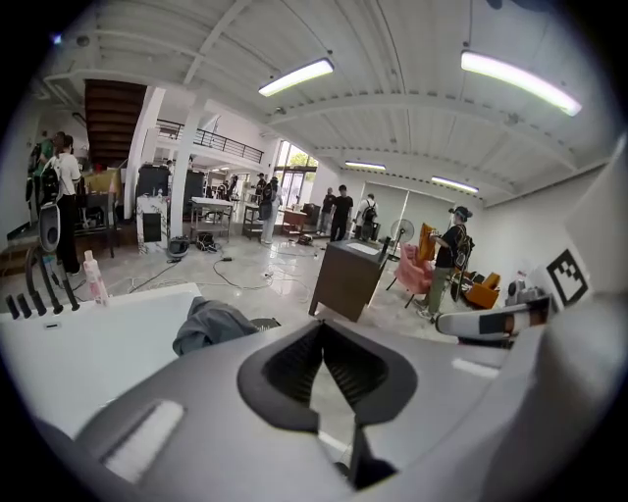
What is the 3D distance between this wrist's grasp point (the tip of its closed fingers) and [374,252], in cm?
133.4

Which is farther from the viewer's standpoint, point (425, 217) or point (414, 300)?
point (425, 217)

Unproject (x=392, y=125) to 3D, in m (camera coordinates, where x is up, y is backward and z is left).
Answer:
(2.317, -2.127, -1.398)

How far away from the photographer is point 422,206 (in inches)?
169.42

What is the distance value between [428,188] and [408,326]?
4739 millimetres

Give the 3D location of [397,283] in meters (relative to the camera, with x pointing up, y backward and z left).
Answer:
(-0.731, -2.828, -1.676)

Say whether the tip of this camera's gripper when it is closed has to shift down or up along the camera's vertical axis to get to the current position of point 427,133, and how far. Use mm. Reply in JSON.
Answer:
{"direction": "up", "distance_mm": 2164}

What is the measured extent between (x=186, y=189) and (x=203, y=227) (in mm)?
820

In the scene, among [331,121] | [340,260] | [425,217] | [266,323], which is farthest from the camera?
[425,217]

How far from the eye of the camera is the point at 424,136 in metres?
2.039

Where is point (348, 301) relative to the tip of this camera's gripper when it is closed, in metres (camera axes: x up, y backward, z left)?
(-0.380, -1.055, -0.249)

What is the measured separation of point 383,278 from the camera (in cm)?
291.6

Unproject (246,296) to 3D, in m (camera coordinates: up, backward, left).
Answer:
(-0.491, -1.397, 0.726)

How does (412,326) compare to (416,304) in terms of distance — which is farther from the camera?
(416,304)

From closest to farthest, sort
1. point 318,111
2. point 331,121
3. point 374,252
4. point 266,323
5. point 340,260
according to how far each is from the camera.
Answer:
1. point 266,323
2. point 340,260
3. point 374,252
4. point 318,111
5. point 331,121

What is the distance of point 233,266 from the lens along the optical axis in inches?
74.50

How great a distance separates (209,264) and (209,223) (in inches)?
57.20

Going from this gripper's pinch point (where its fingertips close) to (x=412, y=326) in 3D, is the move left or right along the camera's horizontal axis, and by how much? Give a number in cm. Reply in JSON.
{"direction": "right", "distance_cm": 117.4}

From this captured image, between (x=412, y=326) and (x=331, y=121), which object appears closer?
(x=412, y=326)

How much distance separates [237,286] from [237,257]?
82.8 cm

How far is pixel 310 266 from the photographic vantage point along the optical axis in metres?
2.596

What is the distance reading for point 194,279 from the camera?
53.07 inches

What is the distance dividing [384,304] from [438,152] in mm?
3332

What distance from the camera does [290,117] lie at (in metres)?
2.295

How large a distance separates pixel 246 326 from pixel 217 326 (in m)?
0.101

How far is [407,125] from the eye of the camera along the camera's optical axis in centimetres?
193.9

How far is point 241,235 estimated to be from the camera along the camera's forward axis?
129.60 inches
